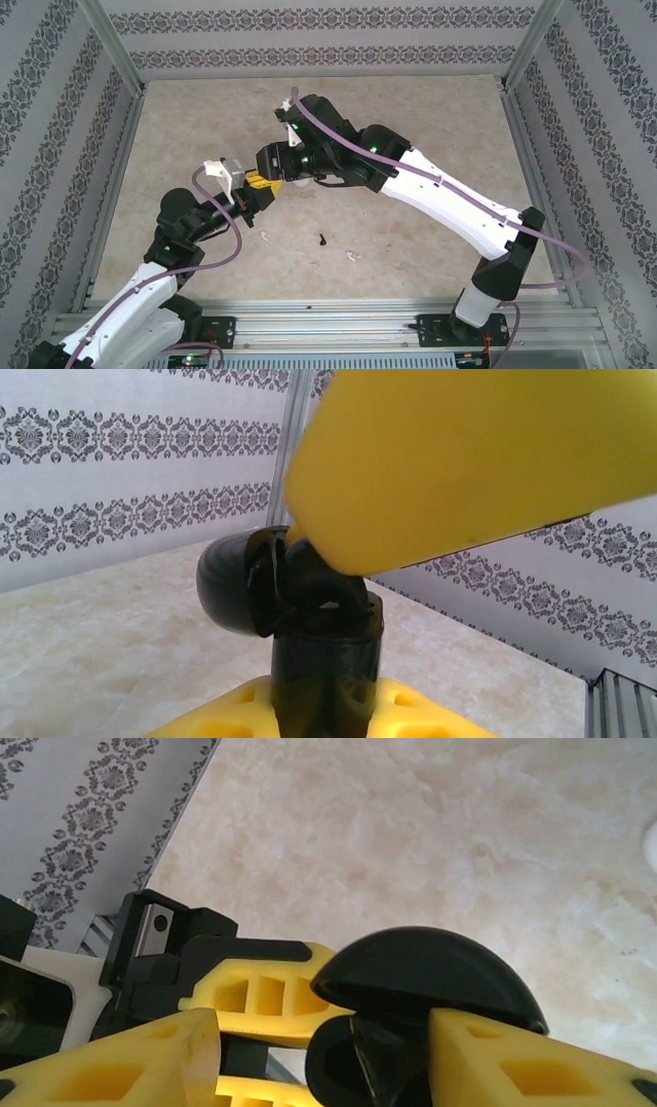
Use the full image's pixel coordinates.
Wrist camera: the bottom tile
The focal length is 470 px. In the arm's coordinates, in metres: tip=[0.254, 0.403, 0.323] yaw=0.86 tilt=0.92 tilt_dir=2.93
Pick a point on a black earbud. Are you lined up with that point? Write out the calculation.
Black earbud: pixel (385, 1068)
Spot straight below the gripper: (352, 1028)
Offset right in the image ≈ 0.008 m
Offset up in the image ≈ -0.008 m
Image right, in the arm's axes = (cos(yaw), sin(yaw)) = (cos(0.86), sin(0.86)) = (0.652, 0.758)
Image up, in the arm's axes = (-sin(yaw), cos(yaw)) = (-0.758, 0.652)
Move = offset right × image right + offset up × image up = 0.008 × (0.652, 0.758) + (-0.008) × (-0.758, 0.652) = (0.011, 0.001) m
Goal = tip + move = (0.254, 0.403) + (0.011, 0.001) = (0.265, 0.404) m
Distance to move = √(0.011² + 0.001²) = 0.011 m
Lined up (within 0.02 m)? 0.011 < 0.02, so yes
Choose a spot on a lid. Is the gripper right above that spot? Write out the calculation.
Lid: pixel (421, 973)
Spot straight below the gripper: (352, 1028)
Offset right in the image ≈ 0.020 m
Offset up in the image ≈ 0.011 m
Image right, in the arm's axes = (cos(yaw), sin(yaw)) = (cos(0.86), sin(0.86)) = (0.652, 0.758)
Image up, in the arm's axes = (-sin(yaw), cos(yaw)) = (-0.758, 0.652)
Move = offset right × image right + offset up × image up = 0.020 × (0.652, 0.758) + 0.011 × (-0.758, 0.652) = (0.005, 0.022) m
Goal = tip + move = (0.254, 0.403) + (0.005, 0.022) = (0.259, 0.425) m
Distance to move = √(0.005² + 0.022²) = 0.023 m
Lined up (within 0.02 m)? 0.023 ≥ 0.02, so no
